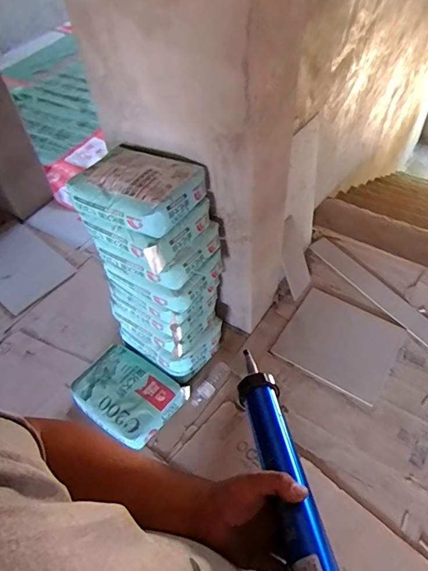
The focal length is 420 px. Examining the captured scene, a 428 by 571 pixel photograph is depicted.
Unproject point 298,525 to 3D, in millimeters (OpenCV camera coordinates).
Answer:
(94, 267, 465)

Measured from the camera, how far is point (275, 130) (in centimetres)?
126.6

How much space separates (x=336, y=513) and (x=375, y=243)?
1556mm

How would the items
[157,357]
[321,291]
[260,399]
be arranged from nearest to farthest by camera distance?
[260,399] < [157,357] < [321,291]

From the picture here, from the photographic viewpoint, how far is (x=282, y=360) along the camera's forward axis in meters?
1.895

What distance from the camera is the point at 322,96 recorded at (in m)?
1.945

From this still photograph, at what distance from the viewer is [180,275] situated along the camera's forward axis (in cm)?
139.5

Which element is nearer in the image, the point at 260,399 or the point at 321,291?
the point at 260,399

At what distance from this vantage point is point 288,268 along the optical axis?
212.8 centimetres

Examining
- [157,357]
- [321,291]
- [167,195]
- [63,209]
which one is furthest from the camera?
[63,209]

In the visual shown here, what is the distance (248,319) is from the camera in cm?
185.5

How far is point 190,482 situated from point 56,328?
1753 mm

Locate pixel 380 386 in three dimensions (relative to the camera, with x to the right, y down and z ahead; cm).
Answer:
(71.1, 43.3, 178.9)

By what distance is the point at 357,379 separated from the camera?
181.9cm

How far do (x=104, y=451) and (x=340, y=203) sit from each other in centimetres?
236.0

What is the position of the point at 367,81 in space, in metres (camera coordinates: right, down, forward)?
(0.917, -1.220, 2.509)

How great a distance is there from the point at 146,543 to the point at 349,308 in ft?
5.920

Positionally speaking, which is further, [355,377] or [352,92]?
[352,92]

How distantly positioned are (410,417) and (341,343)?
40.8 cm

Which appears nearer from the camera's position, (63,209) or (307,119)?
(307,119)

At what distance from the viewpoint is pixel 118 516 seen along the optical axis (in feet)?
1.154

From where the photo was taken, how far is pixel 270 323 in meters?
2.036

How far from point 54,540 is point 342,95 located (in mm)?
2384
